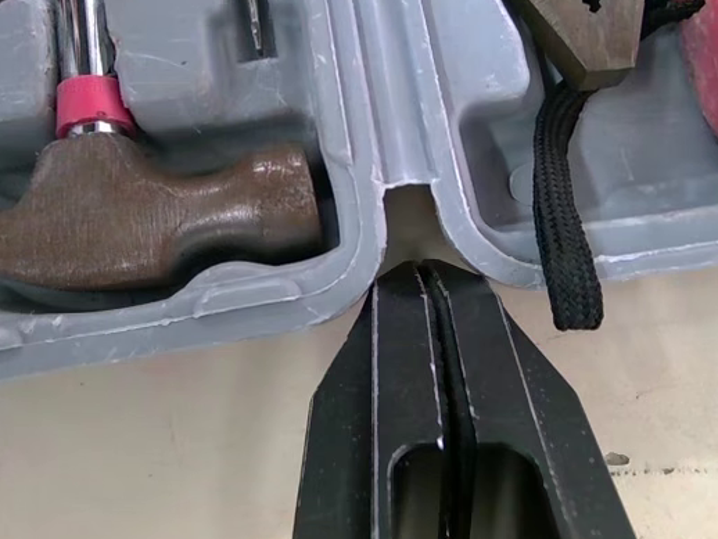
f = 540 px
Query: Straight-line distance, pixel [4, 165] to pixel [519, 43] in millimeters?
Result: 95 mm
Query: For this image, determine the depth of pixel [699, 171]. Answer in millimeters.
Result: 91 mm
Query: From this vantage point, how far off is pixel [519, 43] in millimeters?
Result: 86 mm
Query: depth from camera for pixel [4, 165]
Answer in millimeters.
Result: 101 mm
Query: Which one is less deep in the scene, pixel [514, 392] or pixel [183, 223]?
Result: pixel [514, 392]
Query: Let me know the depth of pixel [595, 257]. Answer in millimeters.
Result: 81 mm
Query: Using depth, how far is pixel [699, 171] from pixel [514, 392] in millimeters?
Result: 59 mm
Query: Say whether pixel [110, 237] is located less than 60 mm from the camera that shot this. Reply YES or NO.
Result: NO
